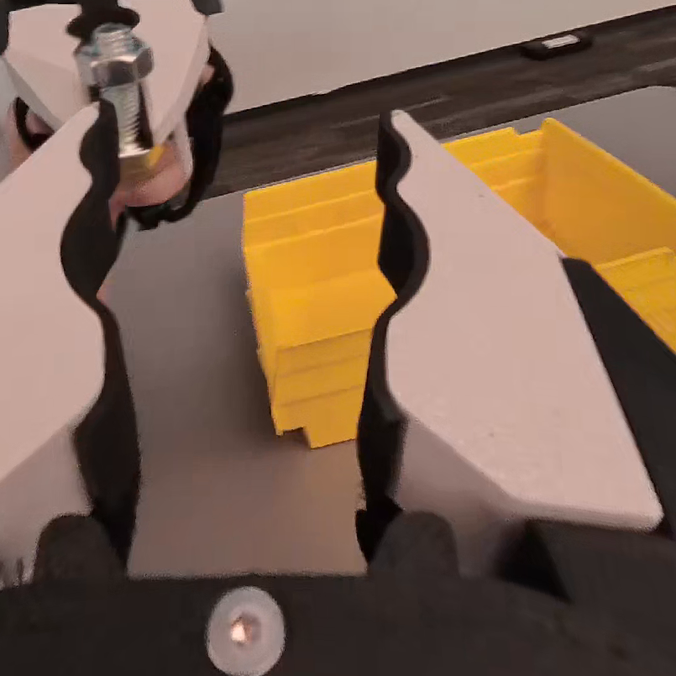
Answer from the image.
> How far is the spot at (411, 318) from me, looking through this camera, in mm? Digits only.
85
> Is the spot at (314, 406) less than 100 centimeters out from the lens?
yep
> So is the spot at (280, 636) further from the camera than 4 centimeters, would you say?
yep
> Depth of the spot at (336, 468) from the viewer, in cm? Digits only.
48.2
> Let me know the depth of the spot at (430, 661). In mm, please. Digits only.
57
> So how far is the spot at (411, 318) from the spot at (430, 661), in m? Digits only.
0.037
